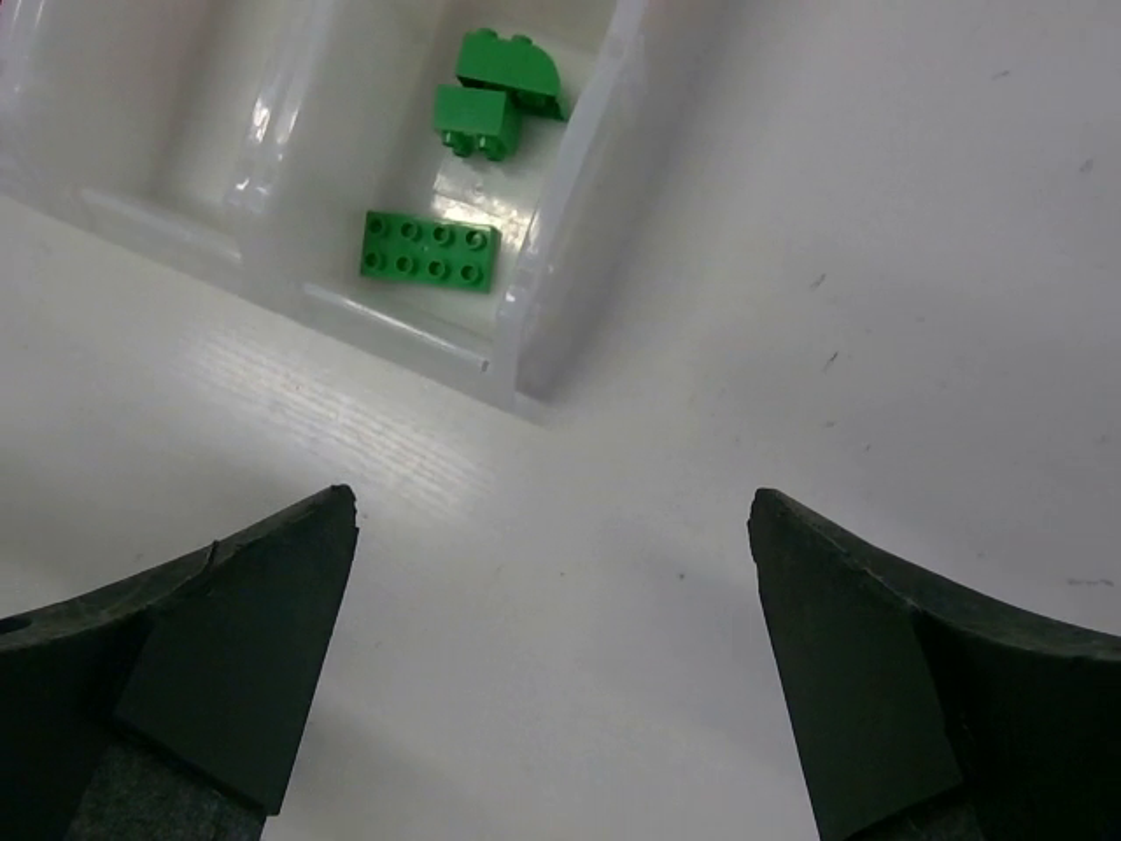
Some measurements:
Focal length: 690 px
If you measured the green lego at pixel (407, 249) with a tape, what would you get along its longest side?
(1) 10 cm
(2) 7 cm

2

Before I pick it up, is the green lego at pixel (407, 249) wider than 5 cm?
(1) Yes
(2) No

2

